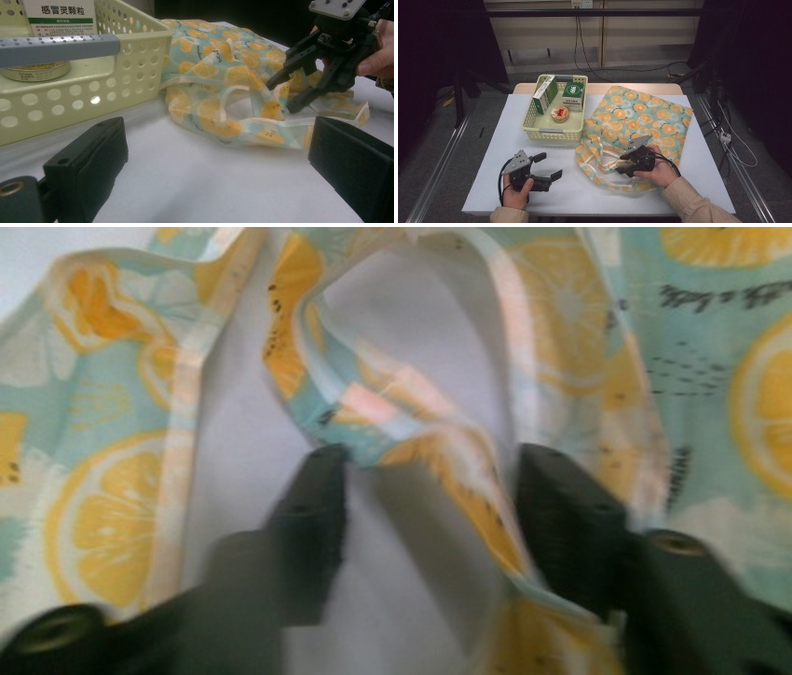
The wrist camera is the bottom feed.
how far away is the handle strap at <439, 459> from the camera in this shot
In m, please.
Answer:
0.092 m.
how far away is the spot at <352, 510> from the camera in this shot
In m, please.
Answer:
0.100 m.
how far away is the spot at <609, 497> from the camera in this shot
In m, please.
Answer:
0.072 m.
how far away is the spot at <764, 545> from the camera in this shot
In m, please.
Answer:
0.086 m.
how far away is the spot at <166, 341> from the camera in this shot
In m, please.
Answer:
0.124 m.
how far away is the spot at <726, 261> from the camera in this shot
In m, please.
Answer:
0.106 m.
